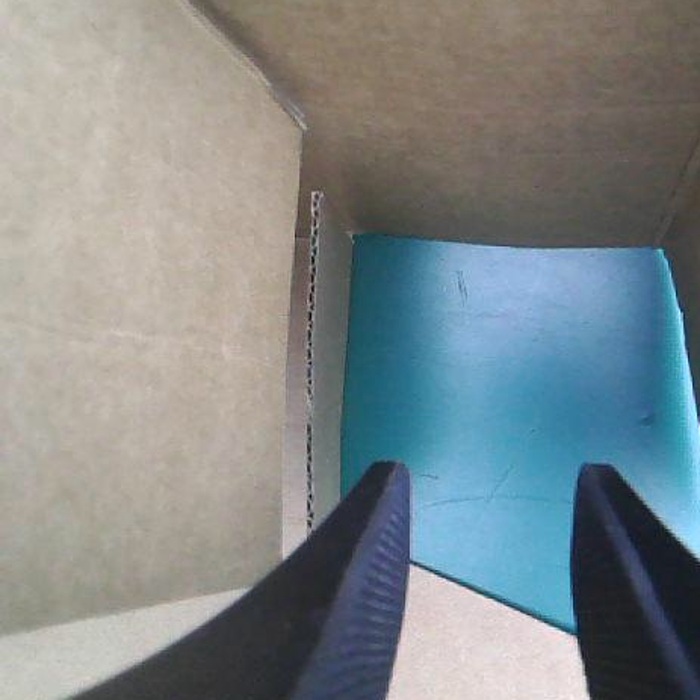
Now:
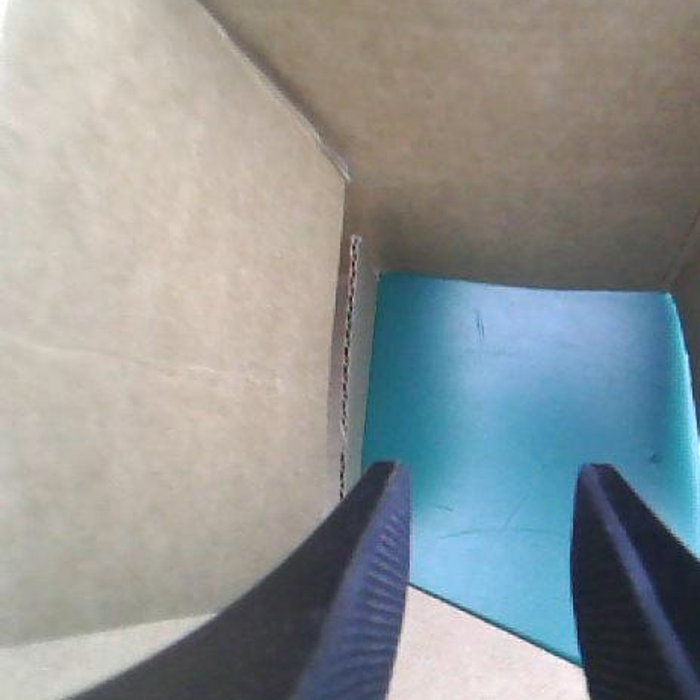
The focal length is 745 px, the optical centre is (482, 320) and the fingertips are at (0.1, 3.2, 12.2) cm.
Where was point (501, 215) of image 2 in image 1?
[475, 166]
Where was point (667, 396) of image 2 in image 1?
[661, 356]
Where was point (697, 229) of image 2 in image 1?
[687, 176]
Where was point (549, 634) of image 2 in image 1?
[541, 603]
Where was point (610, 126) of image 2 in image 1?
[586, 58]
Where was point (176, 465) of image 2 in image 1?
[93, 443]
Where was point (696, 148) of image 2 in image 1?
[682, 83]
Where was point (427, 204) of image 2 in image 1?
[394, 156]
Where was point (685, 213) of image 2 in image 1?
[674, 159]
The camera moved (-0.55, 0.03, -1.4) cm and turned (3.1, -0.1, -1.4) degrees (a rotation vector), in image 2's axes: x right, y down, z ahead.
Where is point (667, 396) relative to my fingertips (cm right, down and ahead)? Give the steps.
In image 1: (661, 356)
Lens distortion: small
Without the rotation = (661, 356) rotated by (-3.1, 0.1, 1.4) degrees = (662, 401)
Disparity in x = 662 - 667 = -5 px, too small to triangulate
Depth by eye: about 26.0 cm
Right of the camera = (x - centre x) * depth / focal length = (667 - 482) * 26.0 / 745 = 6.5 cm
Down from the camera = (y - centre y) * depth / focal length = (396 - 320) * 26.0 / 745 = 2.7 cm
From the fingertips = (right, down, depth) - fingertips = (6.5, 2.7, 26.0) - (0.1, 3.2, 12.2) = (6.4, -0.5, 13.8) cm
Between the fingers? no
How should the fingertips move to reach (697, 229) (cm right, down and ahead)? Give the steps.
In image 1: (687, 176)
Lens distortion: small
Without the rotation = (687, 176) rotated by (-3.1, 0.1, 1.4) degrees = (690, 222)
Disparity in x = 690 - 697 = -7 px, too small to triangulate
Depth by eye: about 21.4 cm
Right of the camera = (x - centre x) * depth / focal length = (697 - 482) * 21.4 / 745 = 6.2 cm
Down from the camera = (y - centre y) * depth / focal length = (229 - 320) * 21.4 / 745 = -2.6 cm
From the fingertips = (right, down, depth) - fingertips = (6.2, -2.6, 21.4) - (0.1, 3.2, 12.2) = (6.1, -5.8, 9.2) cm
Between the fingers? no
